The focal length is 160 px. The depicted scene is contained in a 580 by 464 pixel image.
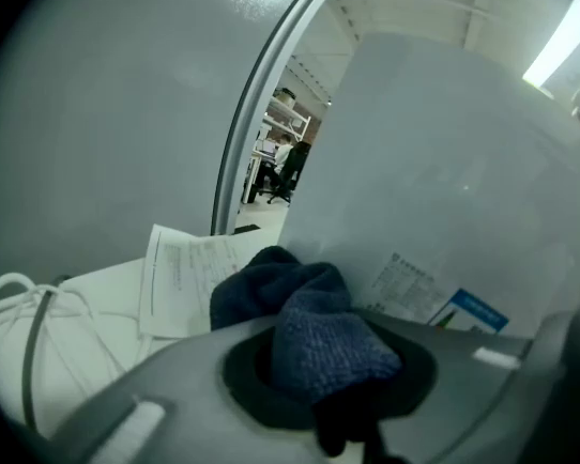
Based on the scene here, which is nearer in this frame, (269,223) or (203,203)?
(203,203)

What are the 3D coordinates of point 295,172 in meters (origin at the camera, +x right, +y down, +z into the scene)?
(0.081, -0.977, 2.548)

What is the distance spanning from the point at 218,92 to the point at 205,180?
0.149 m

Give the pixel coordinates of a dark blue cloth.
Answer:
(317,333)

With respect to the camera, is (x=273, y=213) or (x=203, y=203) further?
(x=273, y=213)

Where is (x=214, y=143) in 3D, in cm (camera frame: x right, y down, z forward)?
(-13.1, -14.7, 24.5)

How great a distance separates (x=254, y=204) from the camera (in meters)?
2.382

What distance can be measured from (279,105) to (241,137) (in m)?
3.502

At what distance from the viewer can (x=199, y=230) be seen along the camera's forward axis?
33.4 centimetres

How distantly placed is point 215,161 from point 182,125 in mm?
94

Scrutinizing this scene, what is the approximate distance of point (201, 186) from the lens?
27.8 centimetres

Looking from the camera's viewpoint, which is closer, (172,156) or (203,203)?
(172,156)

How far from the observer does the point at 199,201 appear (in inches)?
11.57

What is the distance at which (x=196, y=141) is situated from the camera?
215 mm

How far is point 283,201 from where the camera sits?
292.8 centimetres

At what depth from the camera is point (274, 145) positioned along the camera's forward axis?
8.990 feet

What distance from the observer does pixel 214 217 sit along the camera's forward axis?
0.354 m

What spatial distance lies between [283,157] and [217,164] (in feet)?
8.043
